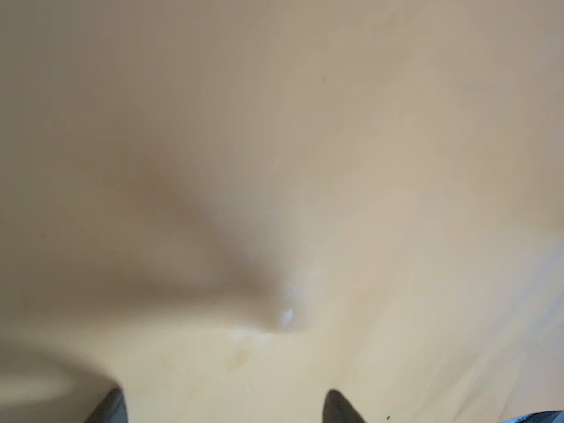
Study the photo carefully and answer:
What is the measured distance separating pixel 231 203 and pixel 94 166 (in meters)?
0.031

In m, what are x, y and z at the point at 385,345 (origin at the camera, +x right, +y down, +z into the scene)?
(0.045, 0.056, 0.152)

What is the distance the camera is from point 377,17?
2.95 inches

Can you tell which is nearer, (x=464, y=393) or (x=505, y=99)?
(x=505, y=99)

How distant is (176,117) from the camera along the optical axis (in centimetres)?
6.1

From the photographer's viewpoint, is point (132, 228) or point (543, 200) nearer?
point (132, 228)

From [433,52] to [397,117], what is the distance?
0.015 meters

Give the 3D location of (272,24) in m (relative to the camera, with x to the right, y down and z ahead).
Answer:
(-0.002, -0.033, 0.064)

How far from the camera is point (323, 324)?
0.396 ft

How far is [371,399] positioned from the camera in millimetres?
174

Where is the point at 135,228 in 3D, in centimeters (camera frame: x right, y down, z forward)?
(-3.2, 0.3, 6.7)

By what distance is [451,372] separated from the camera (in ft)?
0.705

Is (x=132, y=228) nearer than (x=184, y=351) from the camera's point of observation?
Yes

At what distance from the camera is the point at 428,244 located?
0.422ft

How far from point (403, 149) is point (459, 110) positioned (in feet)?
0.064

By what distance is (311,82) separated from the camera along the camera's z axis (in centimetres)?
7.2

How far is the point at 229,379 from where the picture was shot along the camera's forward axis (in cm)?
10.8

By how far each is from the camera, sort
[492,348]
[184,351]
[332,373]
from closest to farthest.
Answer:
[184,351], [332,373], [492,348]

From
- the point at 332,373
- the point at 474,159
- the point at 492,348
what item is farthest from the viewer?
the point at 492,348

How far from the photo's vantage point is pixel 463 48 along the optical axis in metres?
0.092

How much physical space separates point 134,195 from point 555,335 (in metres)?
0.354

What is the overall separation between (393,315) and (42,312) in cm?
12.6

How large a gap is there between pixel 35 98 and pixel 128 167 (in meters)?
0.019
